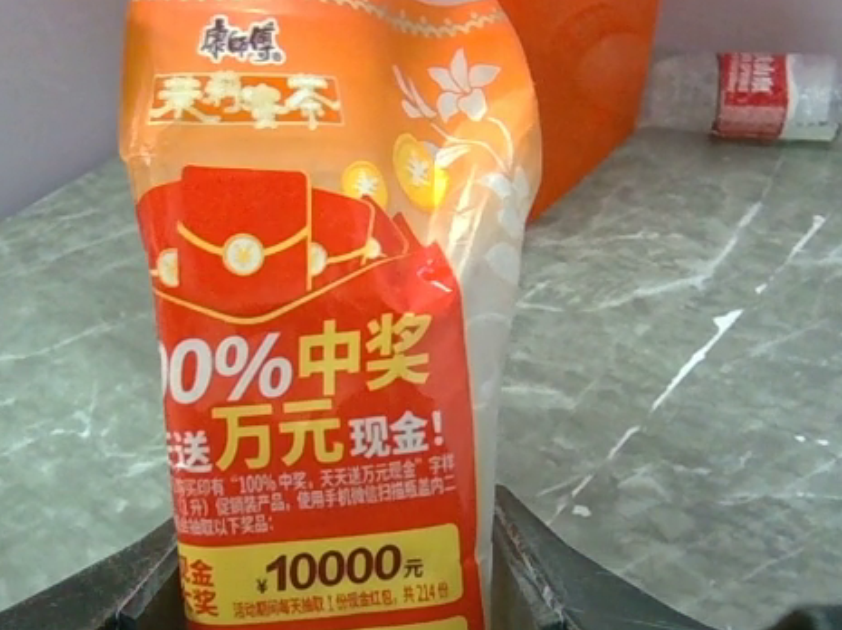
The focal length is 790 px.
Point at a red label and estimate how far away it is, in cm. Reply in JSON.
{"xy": [755, 73], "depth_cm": 55.1}
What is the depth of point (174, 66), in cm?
9.1
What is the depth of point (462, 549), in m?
0.095
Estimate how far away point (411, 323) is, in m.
0.092
